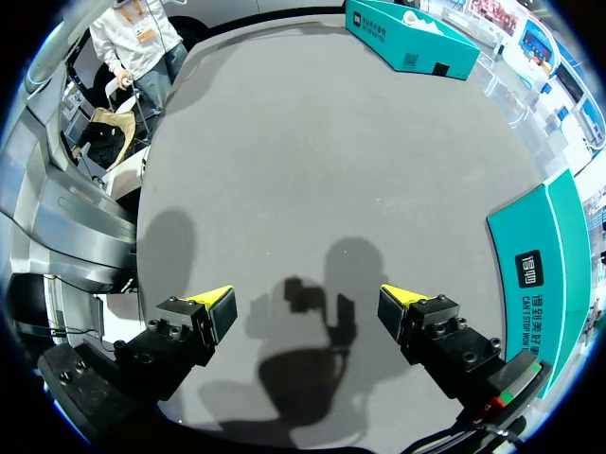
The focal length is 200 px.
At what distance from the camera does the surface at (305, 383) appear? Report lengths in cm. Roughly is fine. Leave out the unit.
20
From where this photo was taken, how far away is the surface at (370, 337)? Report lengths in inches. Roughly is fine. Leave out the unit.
8
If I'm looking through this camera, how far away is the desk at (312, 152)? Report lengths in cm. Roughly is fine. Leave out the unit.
30
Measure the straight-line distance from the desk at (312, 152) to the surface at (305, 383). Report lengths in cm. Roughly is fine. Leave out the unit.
33
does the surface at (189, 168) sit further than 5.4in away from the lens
yep
